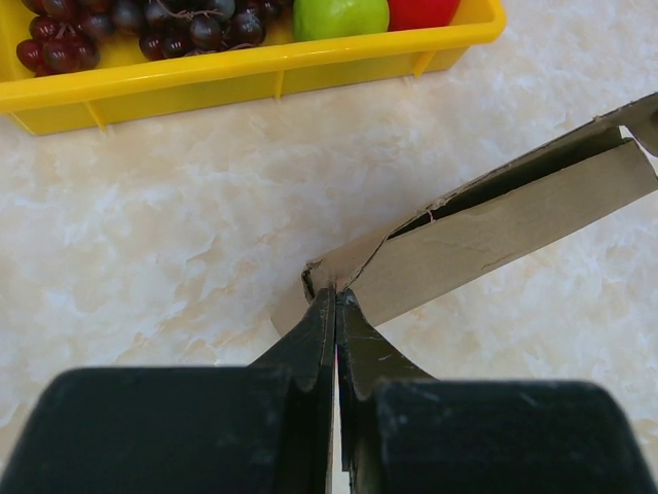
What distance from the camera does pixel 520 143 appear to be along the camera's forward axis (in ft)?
1.20

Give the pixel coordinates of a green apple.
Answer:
(339, 15)

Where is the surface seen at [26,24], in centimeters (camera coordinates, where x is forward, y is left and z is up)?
(28.3, 21.8, 15.8)

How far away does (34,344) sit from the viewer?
0.785 feet

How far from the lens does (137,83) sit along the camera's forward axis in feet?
0.76

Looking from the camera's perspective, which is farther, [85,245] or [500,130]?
[500,130]

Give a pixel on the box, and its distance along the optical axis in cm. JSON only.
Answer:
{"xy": [494, 233], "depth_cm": 17.3}

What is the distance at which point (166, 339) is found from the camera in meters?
0.26

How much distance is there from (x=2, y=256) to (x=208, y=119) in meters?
0.16

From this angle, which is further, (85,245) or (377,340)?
(85,245)

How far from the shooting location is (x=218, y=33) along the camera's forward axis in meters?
0.26

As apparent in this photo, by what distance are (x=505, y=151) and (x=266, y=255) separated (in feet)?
0.76

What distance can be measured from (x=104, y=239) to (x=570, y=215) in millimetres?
272

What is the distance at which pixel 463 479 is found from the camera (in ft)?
0.10

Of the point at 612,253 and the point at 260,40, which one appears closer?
the point at 260,40

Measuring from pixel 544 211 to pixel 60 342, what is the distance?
0.28 metres

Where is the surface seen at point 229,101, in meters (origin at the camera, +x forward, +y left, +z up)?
(0.301, 0.079, 0.110)

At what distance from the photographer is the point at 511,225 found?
17.6 cm

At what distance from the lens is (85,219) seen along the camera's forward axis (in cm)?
26.3
